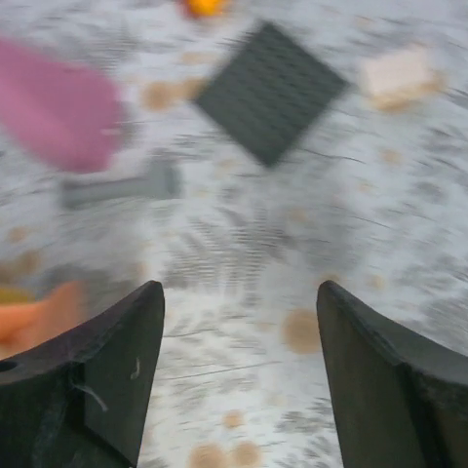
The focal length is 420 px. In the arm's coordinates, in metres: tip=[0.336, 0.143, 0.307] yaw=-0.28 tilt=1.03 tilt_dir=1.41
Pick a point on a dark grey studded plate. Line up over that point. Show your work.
Dark grey studded plate: pixel (273, 88)
Spot straight below the gripper: (299, 295)
Error right in the image: about -0.022 m
Error up in the image: about 0.226 m
Image right, in the arm's axes = (cos(yaw), sin(yaw)) = (cos(-0.28), sin(-0.28)) = (0.961, -0.276)
Image up, in the arm's axes = (-sin(yaw), cos(yaw)) = (0.276, 0.961)
Move = error right * image right + error up * image up = -0.022 * (0.961, -0.276) + 0.226 * (0.276, 0.961) = (0.041, 0.223) m
Goal = tip + move = (0.336, 0.143) + (0.041, 0.223) = (0.377, 0.366) m
Distance to move = sqrt(0.041^2 + 0.223^2) = 0.227 m
Already lined up (within 0.02 m)? 0.227 >= 0.02, so no
